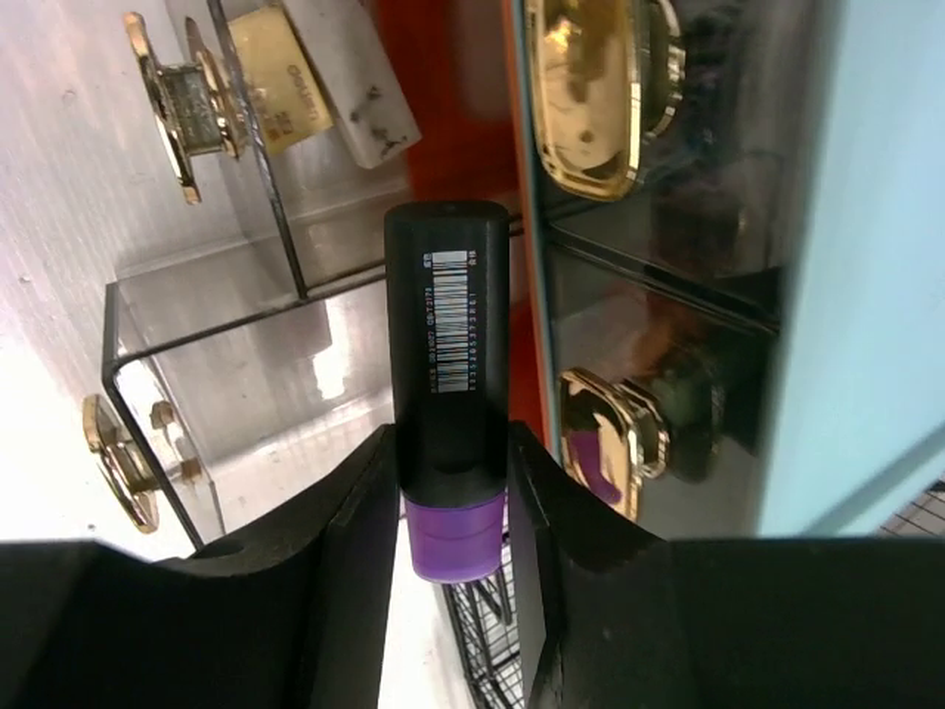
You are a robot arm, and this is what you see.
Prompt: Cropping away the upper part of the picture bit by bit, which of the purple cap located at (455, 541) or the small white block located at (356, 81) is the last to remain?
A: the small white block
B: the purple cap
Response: B

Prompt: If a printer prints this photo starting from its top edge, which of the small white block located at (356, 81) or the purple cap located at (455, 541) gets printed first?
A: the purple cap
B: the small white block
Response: B

